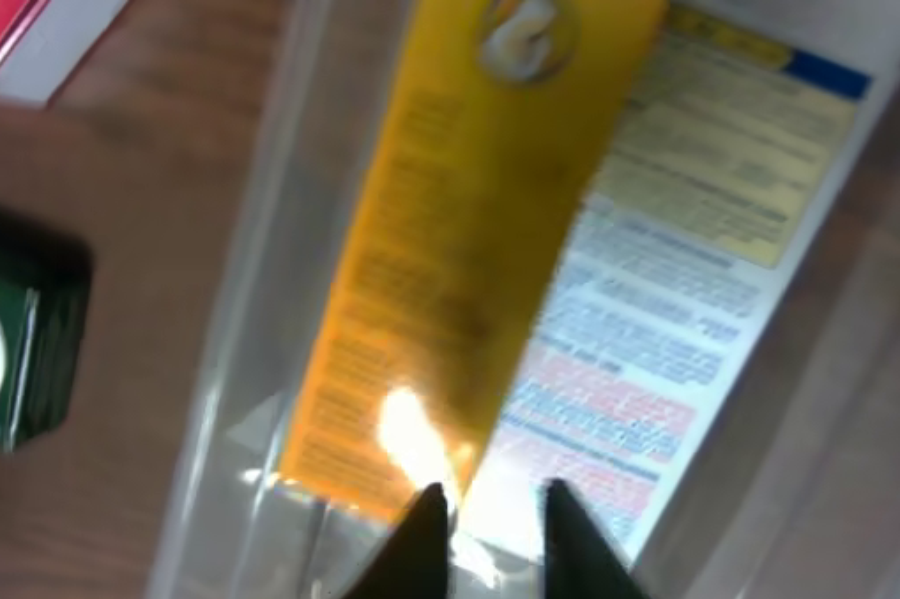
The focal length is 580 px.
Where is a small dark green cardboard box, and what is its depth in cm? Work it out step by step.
Location: (11, 267)
Endpoints: (13, 216), (13, 449)
Size in the image = 449 - 216 = 233 px
True size ≈ 8.4 cm
Distance from the camera = focal length × true size / size in the image = 580 × 8.4 / 233 = 20.9 cm
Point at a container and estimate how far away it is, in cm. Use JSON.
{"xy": [840, 403], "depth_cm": 19.6}
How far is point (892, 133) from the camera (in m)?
0.176
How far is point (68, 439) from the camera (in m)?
0.227
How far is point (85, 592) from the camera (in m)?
0.244
